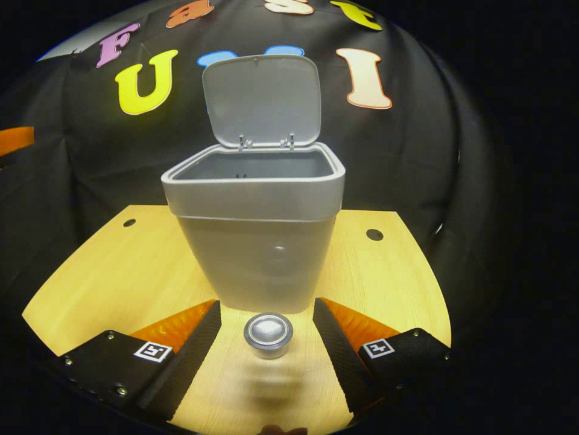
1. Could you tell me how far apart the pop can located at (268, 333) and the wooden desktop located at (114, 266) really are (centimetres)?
Straight line: 47.2 centimetres.
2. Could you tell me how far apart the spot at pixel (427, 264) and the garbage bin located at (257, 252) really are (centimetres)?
Straight line: 47.8 centimetres.
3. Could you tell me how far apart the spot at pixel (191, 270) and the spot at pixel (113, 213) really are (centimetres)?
Straight line: 71.9 centimetres.
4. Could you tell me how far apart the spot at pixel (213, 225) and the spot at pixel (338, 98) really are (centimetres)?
Straight line: 57.4 centimetres.
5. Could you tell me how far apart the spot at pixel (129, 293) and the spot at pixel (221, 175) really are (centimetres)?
Straight line: 36.8 centimetres.
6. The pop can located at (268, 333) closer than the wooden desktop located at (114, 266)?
Yes.
